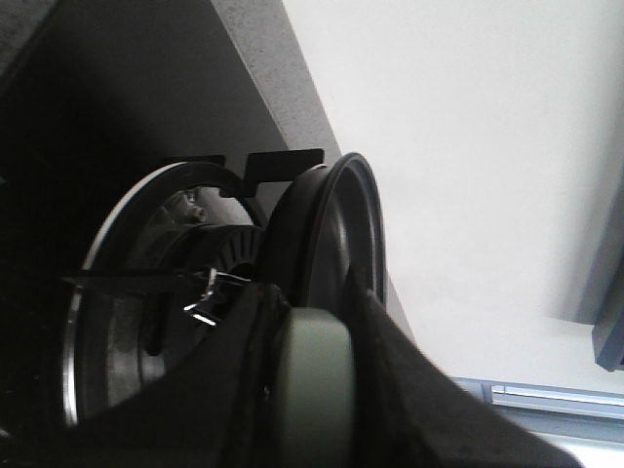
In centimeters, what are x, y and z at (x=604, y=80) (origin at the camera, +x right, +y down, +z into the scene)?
(24.0, -10.8, 39.7)

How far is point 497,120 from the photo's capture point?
459 mm

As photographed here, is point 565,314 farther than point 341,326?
Yes

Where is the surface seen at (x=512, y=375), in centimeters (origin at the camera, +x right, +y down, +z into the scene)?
(42.8, 35.1, 103.4)

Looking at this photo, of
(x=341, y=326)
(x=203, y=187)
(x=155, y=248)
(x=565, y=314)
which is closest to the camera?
(x=341, y=326)

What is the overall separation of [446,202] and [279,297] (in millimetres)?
499

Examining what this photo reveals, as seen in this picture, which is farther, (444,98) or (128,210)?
(444,98)

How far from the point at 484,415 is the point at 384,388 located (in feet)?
0.05

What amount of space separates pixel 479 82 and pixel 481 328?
57.6cm

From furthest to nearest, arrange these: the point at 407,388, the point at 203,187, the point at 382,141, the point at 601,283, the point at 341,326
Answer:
the point at 601,283
the point at 382,141
the point at 203,187
the point at 341,326
the point at 407,388

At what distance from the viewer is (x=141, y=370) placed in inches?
8.05

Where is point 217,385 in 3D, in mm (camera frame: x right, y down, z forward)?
(-14, 26, 73)

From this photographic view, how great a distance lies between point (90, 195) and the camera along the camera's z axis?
0.20 meters

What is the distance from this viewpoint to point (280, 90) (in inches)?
15.25

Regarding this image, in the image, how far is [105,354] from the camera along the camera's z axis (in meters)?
0.19

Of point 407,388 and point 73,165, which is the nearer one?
point 407,388

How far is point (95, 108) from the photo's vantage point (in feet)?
0.67

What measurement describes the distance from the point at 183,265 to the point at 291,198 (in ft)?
0.19

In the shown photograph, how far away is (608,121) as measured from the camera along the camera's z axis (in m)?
0.43

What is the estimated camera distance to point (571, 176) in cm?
50.2

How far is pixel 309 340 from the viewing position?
0.319 feet

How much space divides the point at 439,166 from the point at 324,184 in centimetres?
36.7

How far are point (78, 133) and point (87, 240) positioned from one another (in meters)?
0.04
